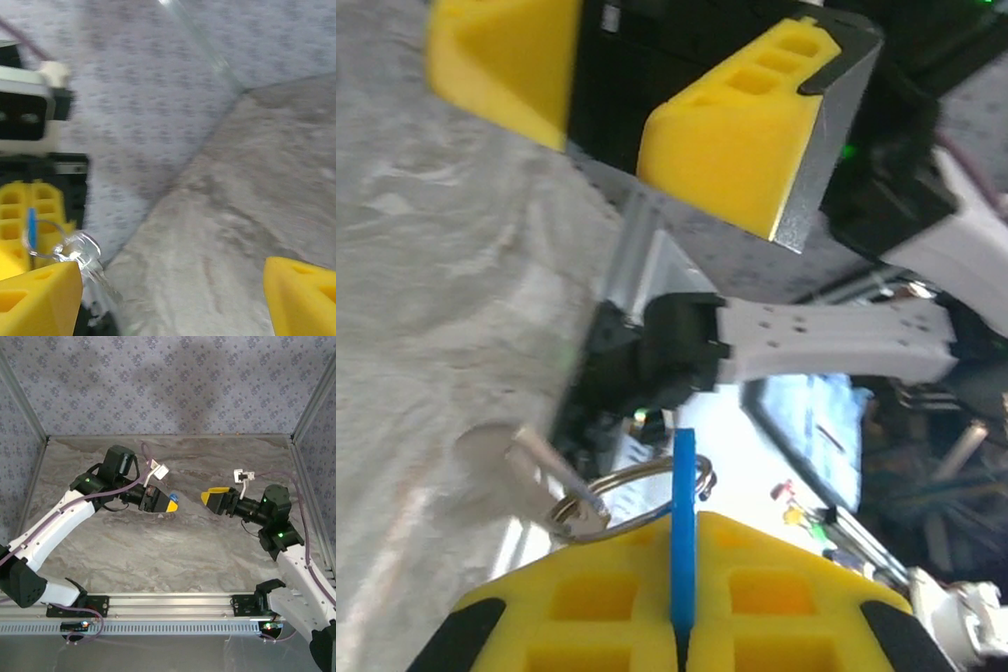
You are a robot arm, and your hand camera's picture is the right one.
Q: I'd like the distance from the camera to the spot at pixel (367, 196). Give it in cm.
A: ~41.8 cm
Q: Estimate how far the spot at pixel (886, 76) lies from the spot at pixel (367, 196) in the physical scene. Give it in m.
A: ~0.375 m
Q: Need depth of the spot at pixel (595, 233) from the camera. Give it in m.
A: ~0.631 m
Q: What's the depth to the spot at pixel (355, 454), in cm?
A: ~34.8 cm
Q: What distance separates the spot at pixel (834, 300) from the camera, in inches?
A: ~31.1 in
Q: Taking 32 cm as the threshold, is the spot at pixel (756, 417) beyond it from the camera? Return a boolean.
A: True
